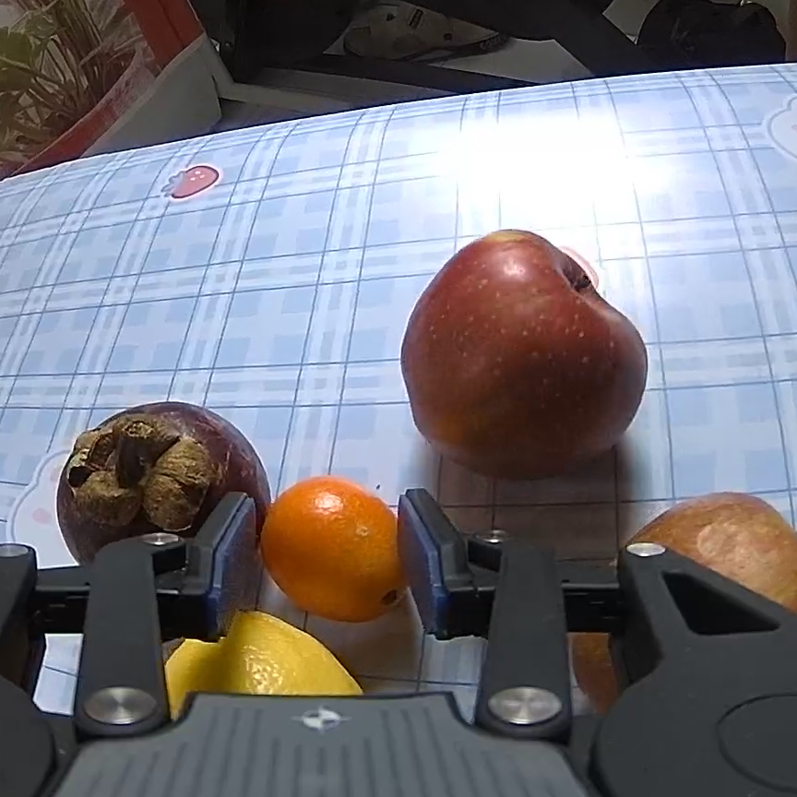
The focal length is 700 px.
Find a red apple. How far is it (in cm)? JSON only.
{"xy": [522, 373], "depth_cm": 15.4}
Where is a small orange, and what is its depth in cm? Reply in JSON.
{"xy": [327, 539], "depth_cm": 14.5}
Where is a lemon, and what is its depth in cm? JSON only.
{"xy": [267, 656], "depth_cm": 14.0}
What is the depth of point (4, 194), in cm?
40.6
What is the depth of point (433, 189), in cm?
26.9
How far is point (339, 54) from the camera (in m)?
1.113
